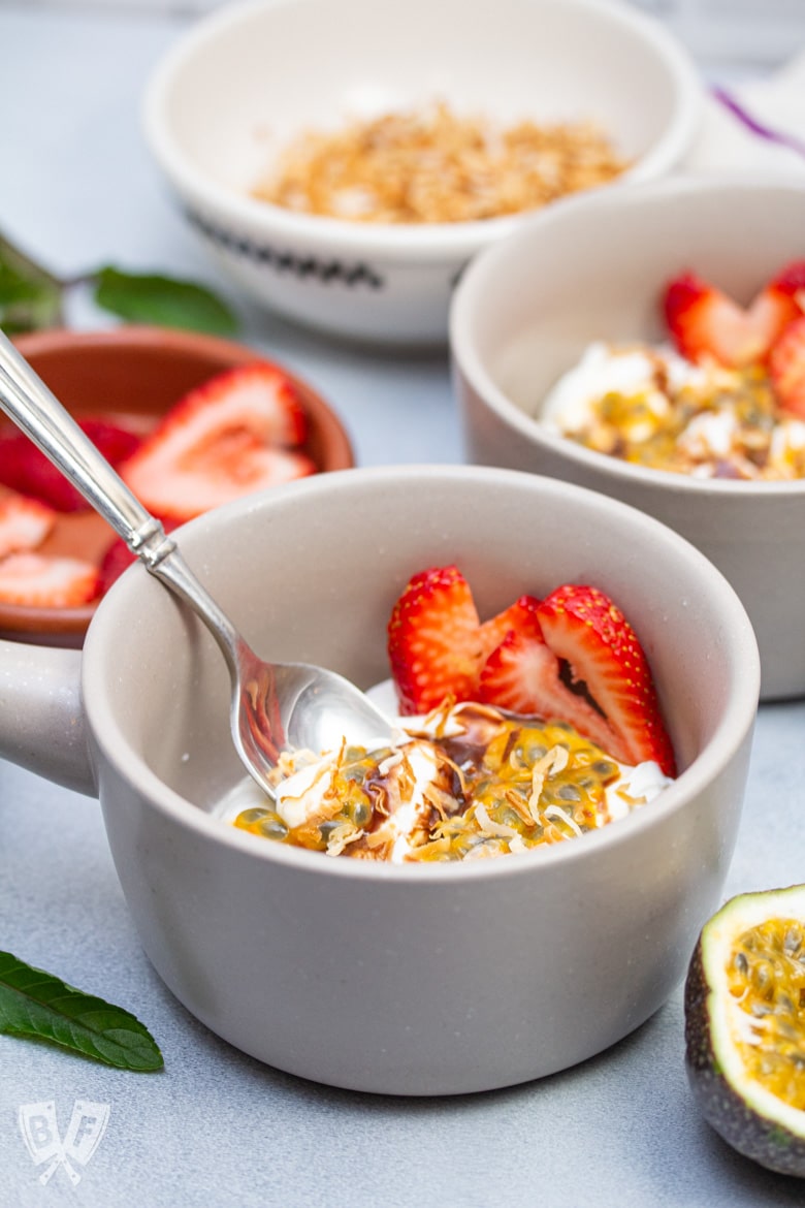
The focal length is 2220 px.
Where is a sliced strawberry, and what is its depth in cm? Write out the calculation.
Position in the image: (221, 445)
Opposite edges: (136, 493), (296, 399)
Size in pixels = √((296 - 136)² + (493 - 399)²) = 186 px
True size ≈ 3.7 cm
Depth = focal length × true size / size in pixels = 2220 × 3.7 / 186 = 44.2 cm
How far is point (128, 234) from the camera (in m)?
0.54
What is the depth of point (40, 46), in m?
0.63
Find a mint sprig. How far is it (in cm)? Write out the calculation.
Position in the image: (162, 300)
Opposite edges: (95, 284), (234, 320)
Size in pixels = √((234 - 95)² + (320 - 284)²) = 144 px
True size ≈ 3.2 cm
Depth = focal length × true size / size in pixels = 2220 × 3.2 / 144 = 49.3 cm
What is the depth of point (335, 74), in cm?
55.0
